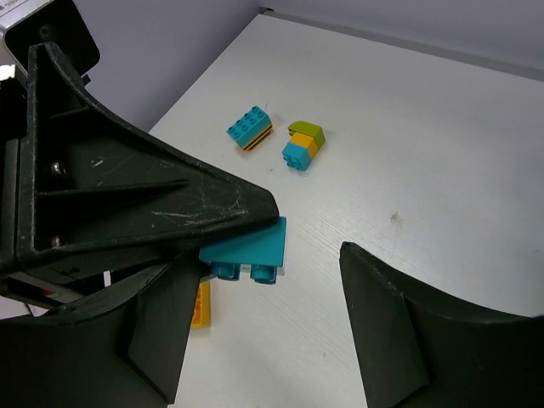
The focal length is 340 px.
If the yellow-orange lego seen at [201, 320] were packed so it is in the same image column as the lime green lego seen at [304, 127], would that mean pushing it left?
no

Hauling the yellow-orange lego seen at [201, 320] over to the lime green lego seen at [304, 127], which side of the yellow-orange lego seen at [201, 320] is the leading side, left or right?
right

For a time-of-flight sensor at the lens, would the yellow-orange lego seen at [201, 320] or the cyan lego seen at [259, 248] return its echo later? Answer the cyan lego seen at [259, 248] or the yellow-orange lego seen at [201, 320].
the yellow-orange lego

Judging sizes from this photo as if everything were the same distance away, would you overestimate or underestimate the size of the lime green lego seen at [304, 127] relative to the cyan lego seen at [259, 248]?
underestimate

